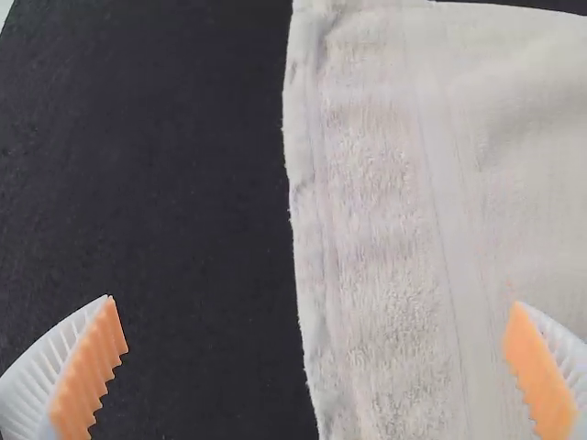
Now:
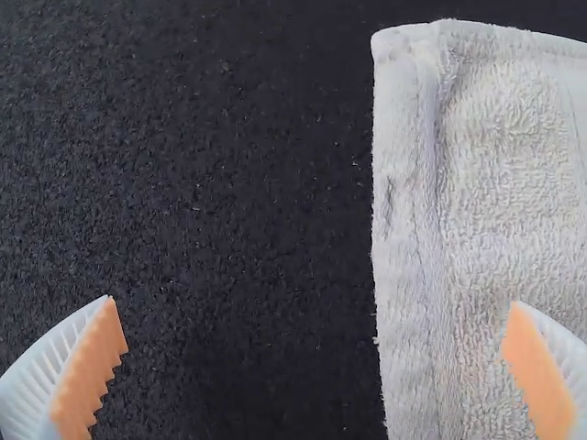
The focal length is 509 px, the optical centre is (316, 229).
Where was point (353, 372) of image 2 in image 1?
[271, 145]
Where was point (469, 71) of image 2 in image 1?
[343, 17]
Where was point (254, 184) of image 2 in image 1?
[227, 67]
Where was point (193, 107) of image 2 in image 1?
[197, 35]
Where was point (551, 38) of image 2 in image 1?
out of view
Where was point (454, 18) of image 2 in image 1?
out of view
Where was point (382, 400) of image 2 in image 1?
[286, 158]
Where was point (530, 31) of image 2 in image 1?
out of view
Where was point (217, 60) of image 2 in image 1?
[210, 13]
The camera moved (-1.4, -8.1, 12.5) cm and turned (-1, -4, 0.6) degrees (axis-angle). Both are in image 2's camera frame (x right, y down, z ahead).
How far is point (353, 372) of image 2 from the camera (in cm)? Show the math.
Match in image 1: (271, 145)
Lens distortion: too large to triangulate
Depth ≈ 12.2 cm
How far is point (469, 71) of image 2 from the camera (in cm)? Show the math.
Match in image 1: (343, 17)
Lens distortion: too large to triangulate
Depth ≈ 14.6 cm
